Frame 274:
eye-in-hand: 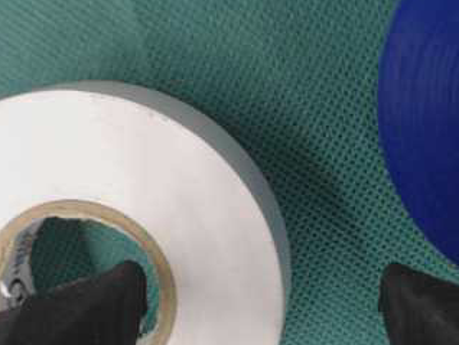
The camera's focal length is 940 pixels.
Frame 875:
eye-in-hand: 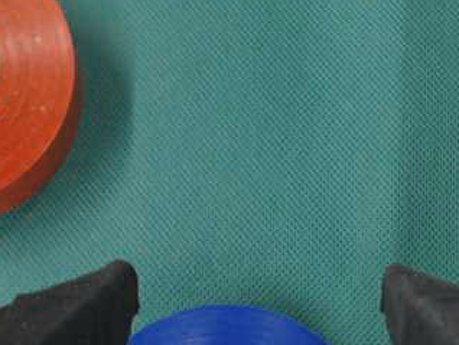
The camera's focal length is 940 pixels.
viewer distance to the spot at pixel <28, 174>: 23.6 cm
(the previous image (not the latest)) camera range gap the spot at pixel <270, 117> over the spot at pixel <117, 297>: 4.6 cm
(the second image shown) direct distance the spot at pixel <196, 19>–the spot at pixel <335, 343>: 9.7 cm
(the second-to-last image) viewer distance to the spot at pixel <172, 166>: 16.5 cm
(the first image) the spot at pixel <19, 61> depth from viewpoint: 18.5 cm
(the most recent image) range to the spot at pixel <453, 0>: 27.1 cm
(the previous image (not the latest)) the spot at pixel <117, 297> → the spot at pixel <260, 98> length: 5.9 cm
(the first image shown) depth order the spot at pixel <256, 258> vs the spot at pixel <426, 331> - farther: the spot at pixel <256, 258>
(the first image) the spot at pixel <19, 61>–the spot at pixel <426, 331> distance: 10.1 cm
